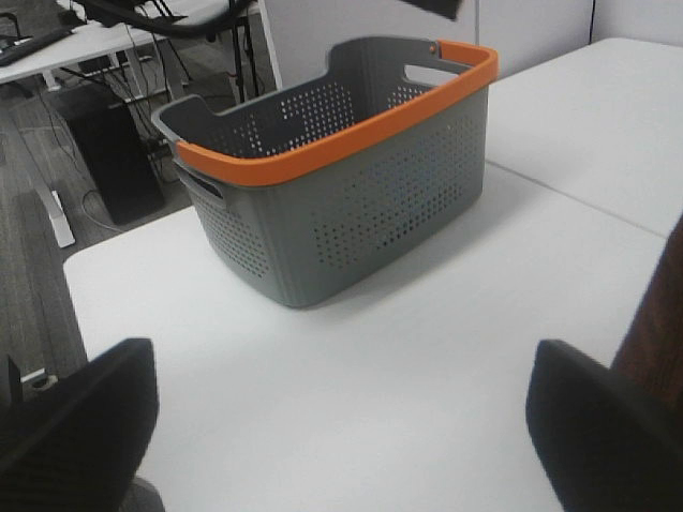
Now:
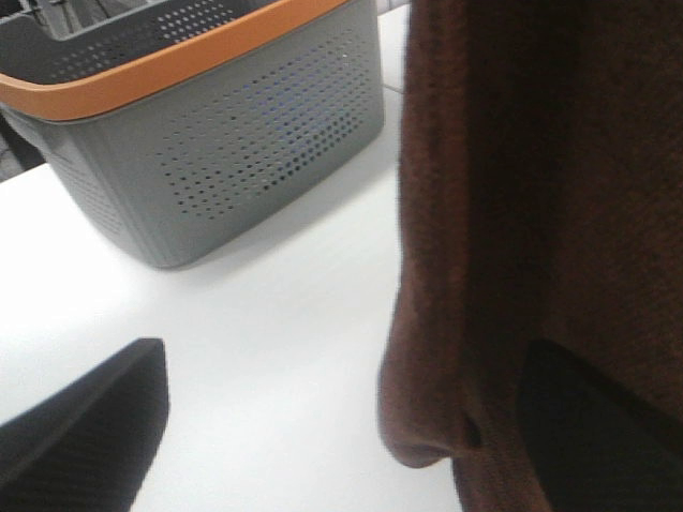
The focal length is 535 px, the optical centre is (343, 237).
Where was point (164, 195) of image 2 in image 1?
[309, 246]
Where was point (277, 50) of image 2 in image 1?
[408, 134]
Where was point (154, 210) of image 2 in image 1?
[300, 258]
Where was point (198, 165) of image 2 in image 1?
[338, 224]
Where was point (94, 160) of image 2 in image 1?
[265, 216]
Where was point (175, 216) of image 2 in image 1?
[314, 264]
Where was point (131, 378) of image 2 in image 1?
on the gripper
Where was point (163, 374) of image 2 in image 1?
on the gripper
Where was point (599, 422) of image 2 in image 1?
on the gripper
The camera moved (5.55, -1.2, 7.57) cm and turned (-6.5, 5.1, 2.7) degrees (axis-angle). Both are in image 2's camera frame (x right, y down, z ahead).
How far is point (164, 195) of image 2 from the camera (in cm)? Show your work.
In image 1: (309, 246)
Lens distortion: small
Without the rotation = (309, 246) rotated by (6.5, -5.1, -2.7) degrees = (260, 188)
Disparity in x = 260 - 164 = 96 px
Pixels from centre = 260 - 343 = -83 px
Depth = (focal length * move right - pixels from centre * move ahead) / disparity = (535 * 5.55 - (-83) * 7.57) / 96 = (2969.25 - (-628.31)) / 96 = 3597.56 / 96 = 37.5 cm
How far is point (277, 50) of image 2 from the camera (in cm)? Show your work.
In image 1: (408, 134)
Lens distortion: small
Without the rotation = (408, 134) rotated by (6.5, -5.1, -2.7) degrees = (355, 68)
Disparity in x = 355 - 277 = 78 px
Pixels from centre = 355 - 343 = 12 px
Depth = (focal length * move right - pixels from centre * move ahead) / disparity = (535 * 5.55 - 12 * 7.57) / 78 = (2969.25 - 90.84) / 78 = 2878.41 / 78 = 36.9 cm
